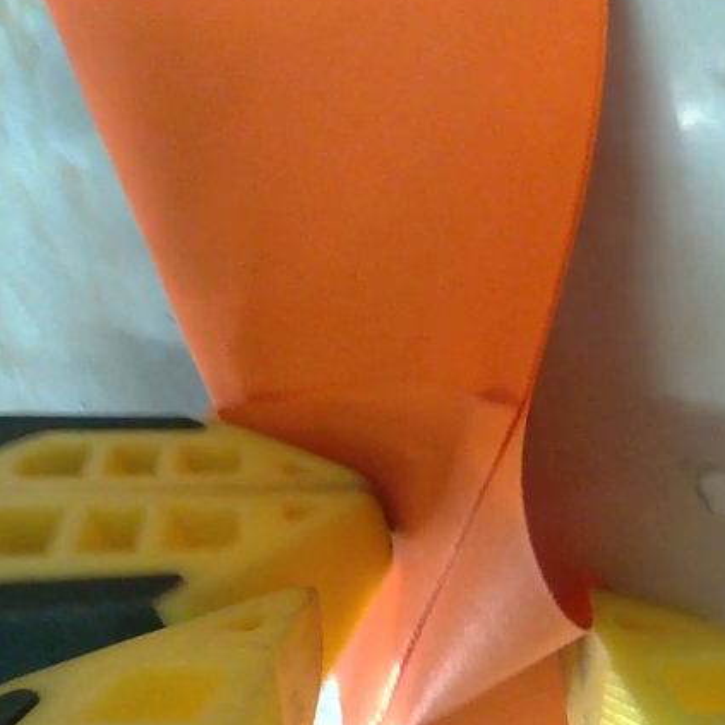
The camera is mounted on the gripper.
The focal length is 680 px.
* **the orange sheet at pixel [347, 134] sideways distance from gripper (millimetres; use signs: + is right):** -13
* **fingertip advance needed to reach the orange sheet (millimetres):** 28
